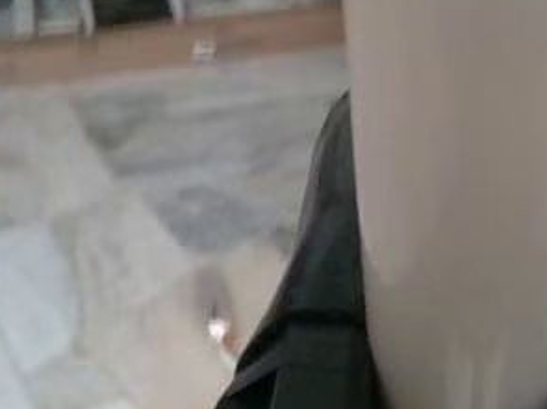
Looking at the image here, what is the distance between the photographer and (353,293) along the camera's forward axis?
0.247 ft

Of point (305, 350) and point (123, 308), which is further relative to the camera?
point (123, 308)

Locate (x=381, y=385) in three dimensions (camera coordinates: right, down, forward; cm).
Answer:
(1.1, 1.8, 7.4)

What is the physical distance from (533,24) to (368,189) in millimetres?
19

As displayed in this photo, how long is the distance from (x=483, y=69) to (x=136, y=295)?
3.801ft

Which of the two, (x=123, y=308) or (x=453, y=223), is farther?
(x=123, y=308)

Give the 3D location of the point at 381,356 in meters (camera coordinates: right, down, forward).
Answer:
(0.010, 0.015, 0.071)

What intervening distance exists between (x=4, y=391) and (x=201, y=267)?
32.7 centimetres

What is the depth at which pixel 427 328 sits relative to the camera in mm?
65

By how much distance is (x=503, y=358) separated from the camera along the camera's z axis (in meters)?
0.06

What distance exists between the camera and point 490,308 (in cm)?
6.1

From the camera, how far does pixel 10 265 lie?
1.26 meters

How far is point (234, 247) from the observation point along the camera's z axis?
1.26 metres

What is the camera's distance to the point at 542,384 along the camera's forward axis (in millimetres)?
66

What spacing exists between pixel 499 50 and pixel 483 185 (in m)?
0.01

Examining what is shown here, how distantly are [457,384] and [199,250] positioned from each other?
47.39 inches

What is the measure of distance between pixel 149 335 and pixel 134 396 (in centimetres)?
10.8

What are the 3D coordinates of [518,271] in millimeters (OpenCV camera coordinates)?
(20, 5, 59)

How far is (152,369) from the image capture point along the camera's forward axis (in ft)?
3.49

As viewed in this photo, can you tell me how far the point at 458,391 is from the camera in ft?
0.22
